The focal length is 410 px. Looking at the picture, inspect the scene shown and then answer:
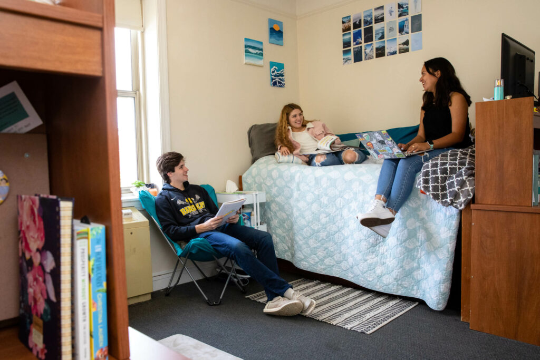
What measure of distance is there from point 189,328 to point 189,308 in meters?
0.38

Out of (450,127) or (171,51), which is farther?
(171,51)

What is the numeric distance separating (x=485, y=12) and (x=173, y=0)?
2584mm

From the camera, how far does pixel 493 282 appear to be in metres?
2.31

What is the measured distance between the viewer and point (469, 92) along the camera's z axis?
3475mm

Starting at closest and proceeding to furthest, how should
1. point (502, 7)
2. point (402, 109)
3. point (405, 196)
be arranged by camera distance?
point (405, 196)
point (502, 7)
point (402, 109)

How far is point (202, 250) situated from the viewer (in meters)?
2.91

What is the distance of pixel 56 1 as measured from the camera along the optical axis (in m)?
0.70

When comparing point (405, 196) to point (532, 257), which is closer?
point (532, 257)

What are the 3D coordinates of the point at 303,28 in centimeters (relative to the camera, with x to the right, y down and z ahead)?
(38, -171, 465)

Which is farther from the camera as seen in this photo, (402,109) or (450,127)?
(402,109)

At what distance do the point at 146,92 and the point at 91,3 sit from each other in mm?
3129

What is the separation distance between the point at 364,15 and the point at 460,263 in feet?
8.48

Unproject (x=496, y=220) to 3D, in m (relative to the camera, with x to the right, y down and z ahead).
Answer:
(1.27, 0.22, 2.30)

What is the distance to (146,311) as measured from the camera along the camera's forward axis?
2.88 metres

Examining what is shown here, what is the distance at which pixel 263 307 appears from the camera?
9.46 feet

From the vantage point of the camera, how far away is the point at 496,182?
2312 millimetres

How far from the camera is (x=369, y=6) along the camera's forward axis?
13.2 ft

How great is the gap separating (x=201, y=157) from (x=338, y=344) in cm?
207

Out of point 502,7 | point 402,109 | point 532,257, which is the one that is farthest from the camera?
point 402,109

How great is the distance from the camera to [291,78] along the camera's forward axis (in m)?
4.61

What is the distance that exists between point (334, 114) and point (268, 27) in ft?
3.73

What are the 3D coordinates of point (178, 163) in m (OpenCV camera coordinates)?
(-0.70, -0.13, 3.17)
